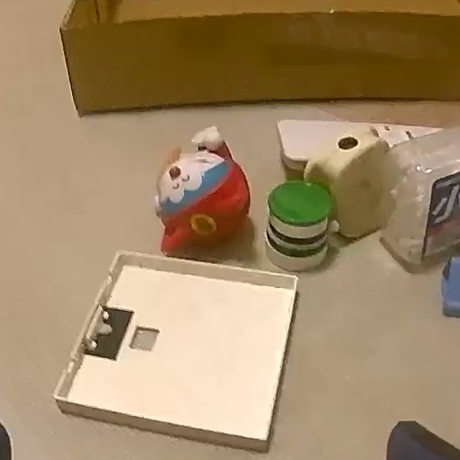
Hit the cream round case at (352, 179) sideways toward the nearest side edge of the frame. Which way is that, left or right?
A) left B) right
B

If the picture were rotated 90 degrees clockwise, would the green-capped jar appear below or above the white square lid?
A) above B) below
B

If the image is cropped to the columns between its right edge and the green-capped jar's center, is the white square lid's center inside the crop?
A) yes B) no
B

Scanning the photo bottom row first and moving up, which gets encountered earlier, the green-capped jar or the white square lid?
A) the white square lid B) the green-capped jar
A

